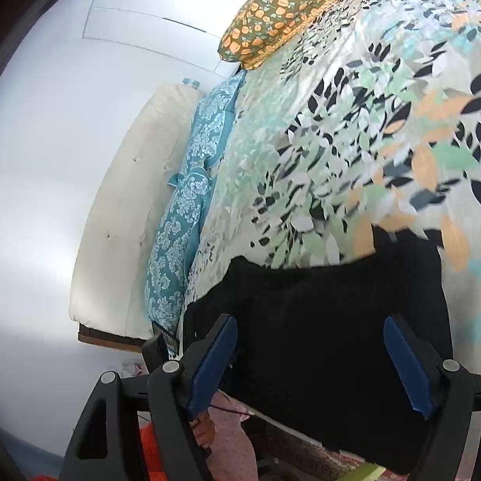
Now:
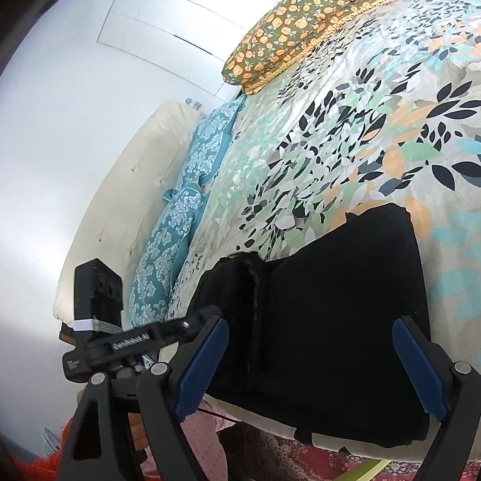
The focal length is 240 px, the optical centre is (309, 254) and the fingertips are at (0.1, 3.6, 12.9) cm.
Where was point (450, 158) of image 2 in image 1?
out of view
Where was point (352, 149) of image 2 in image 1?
[374, 142]
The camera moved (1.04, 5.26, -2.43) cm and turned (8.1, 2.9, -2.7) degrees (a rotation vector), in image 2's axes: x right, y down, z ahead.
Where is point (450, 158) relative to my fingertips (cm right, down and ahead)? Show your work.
In image 1: out of view, so can't triangulate
Depth by eye ≈ 18.3 cm
Right of the camera ≈ 13.3 cm
Down from the camera ≈ -9.0 cm
From the fingertips = (right, down, depth) - fingertips = (13.3, -9.0, 18.3) - (0.1, 3.6, 12.9) = (13.2, -12.6, 5.4) cm
If I closed now, would that point be between the fingertips? no
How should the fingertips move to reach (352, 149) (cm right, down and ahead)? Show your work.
In image 1: (374, 142)
Lens distortion: significant, but it mostly cancels in the depth
Without the rotation = (374, 142) rotated by (-8.1, -2.9, 2.7) degrees = (362, 185)
Shift in y = 185 - 149 = 36 px
Pixels from centre = 185 - 254 = -69 px
Depth = (focal length × move down - pixels from centre × move ahead) / shift = (240 × 5.26 - (-69) × (-2.43)) / 36 = (1262.4 - 167.67) / 36 = 1094.73 / 36 = 30.4 cm
Right of the camera ≈ 6.0 cm
Down from the camera ≈ -14.5 cm
From the fingertips = (right, down, depth) - fingertips = (6.0, -14.5, 30.4) - (0.1, 3.6, 12.9) = (5.9, -18.1, 17.5) cm
If I closed now, would that point be between the fingertips? no
